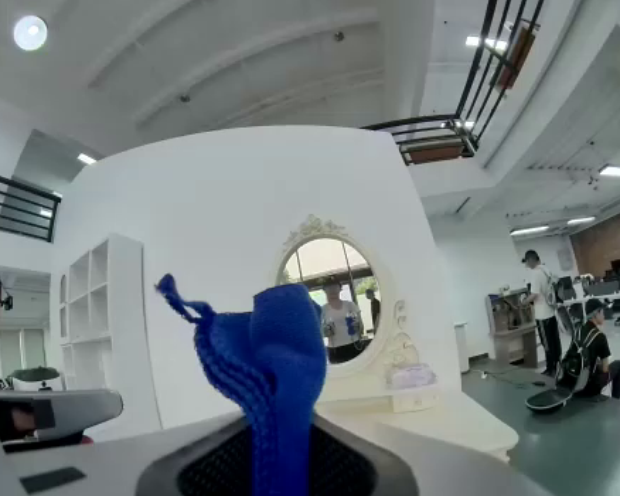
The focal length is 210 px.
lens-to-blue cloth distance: 8 cm
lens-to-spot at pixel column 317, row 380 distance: 8 cm
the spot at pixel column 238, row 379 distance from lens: 8 cm
